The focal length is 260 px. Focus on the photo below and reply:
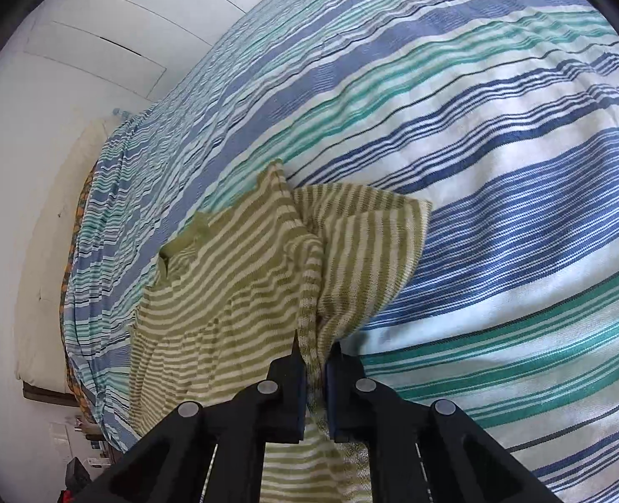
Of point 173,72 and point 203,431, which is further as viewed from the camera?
point 173,72

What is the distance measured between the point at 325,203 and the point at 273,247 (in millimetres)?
44

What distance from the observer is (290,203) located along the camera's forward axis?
16.5cm

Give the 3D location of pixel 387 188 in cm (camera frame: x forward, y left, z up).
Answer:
(14.0, -4.4, 3.6)

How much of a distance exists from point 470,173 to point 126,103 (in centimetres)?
242.0

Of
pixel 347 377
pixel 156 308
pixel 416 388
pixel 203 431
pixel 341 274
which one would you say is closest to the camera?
pixel 203 431

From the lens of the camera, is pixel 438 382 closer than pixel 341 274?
Yes

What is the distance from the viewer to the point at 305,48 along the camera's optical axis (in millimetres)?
275

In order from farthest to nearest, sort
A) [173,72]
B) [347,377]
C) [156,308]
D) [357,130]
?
[173,72] → [156,308] → [357,130] → [347,377]

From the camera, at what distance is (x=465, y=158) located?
0.375 ft

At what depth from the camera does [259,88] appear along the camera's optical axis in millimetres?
302

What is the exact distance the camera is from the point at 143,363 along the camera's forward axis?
275 millimetres

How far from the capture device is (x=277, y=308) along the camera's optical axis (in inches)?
6.00

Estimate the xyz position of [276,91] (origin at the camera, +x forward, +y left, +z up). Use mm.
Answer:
(263, 40, 191)

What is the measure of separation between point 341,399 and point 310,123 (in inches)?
7.86

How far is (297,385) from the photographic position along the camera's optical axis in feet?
0.258

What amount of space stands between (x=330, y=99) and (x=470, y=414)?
23.8 cm

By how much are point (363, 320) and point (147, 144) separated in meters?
1.193

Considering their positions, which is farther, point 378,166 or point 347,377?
point 378,166

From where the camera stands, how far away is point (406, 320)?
0.115 m

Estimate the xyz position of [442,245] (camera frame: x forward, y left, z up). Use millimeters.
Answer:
(113, -64, 4)

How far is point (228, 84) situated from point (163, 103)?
1010 mm

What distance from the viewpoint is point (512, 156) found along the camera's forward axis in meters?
0.096
